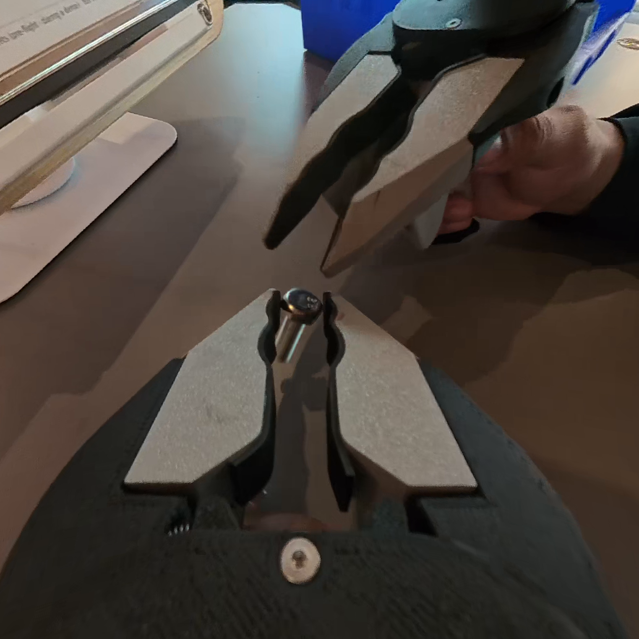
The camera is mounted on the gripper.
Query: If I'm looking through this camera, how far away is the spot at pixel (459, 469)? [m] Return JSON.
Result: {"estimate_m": 0.068}
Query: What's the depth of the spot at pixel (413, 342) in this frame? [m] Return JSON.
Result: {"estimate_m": 0.202}
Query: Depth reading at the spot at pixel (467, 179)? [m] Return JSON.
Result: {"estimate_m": 0.202}
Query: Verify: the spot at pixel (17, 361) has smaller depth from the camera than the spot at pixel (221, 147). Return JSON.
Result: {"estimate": true}
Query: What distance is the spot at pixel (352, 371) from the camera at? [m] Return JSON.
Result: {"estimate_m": 0.091}
